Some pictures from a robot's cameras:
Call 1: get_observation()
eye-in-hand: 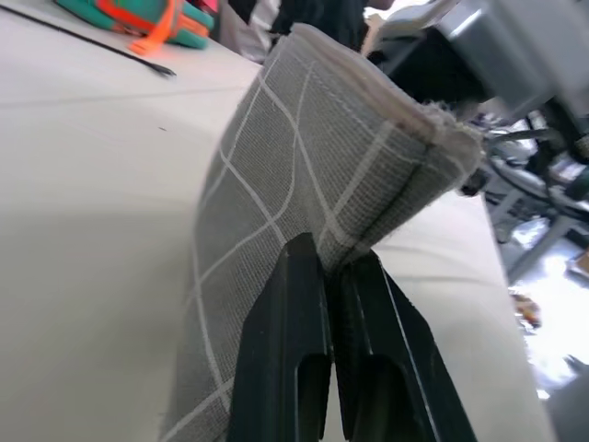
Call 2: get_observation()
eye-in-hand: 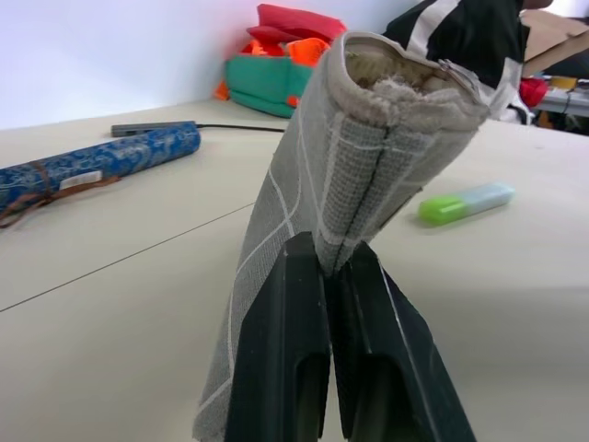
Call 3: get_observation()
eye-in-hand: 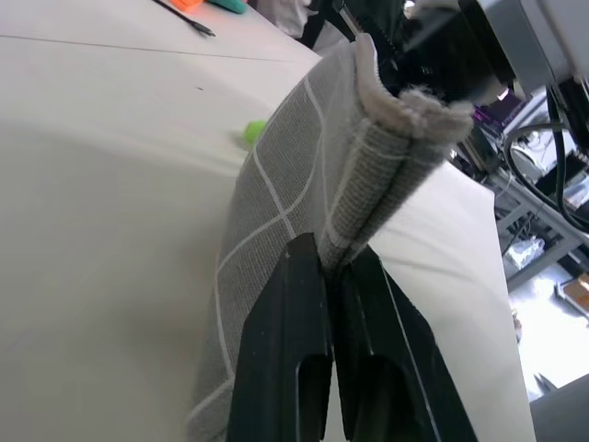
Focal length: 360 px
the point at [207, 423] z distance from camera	10 cm.
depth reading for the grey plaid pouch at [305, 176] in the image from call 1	9 cm.
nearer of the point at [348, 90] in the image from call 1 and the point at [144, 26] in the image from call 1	The point at [348, 90] in the image from call 1.
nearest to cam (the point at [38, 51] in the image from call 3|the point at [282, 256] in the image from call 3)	The point at [282, 256] in the image from call 3.
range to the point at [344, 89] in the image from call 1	8 cm.
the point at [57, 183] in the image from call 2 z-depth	30 cm.
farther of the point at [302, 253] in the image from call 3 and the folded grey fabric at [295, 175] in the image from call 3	The folded grey fabric at [295, 175] in the image from call 3.
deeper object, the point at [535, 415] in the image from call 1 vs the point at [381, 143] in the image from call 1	The point at [535, 415] in the image from call 1.
